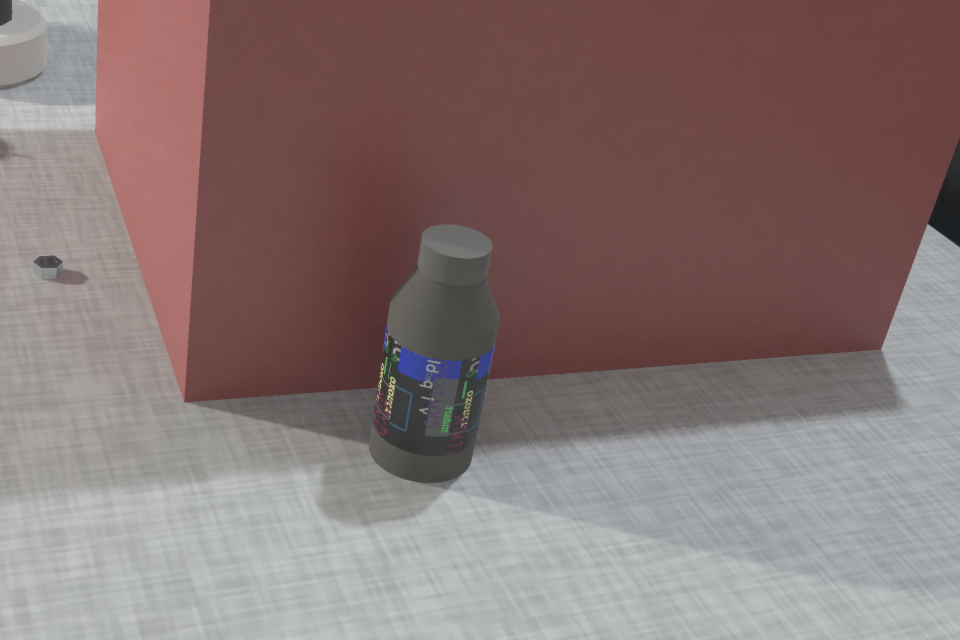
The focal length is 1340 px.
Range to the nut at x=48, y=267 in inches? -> 27.1
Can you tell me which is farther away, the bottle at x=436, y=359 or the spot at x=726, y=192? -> spot at x=726, y=192
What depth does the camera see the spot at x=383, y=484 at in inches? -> 23.3
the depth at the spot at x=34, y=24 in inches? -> 35.4
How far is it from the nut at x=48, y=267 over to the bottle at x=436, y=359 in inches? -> 9.5
